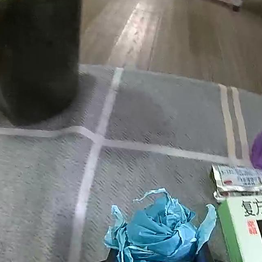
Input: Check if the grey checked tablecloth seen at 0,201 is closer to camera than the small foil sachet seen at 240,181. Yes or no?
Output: Yes
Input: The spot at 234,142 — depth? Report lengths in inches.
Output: 8.7 inches
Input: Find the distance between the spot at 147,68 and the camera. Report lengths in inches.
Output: 27.5 inches
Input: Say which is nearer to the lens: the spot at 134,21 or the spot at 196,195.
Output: The spot at 196,195
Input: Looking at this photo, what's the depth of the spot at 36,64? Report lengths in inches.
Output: 6.5 inches
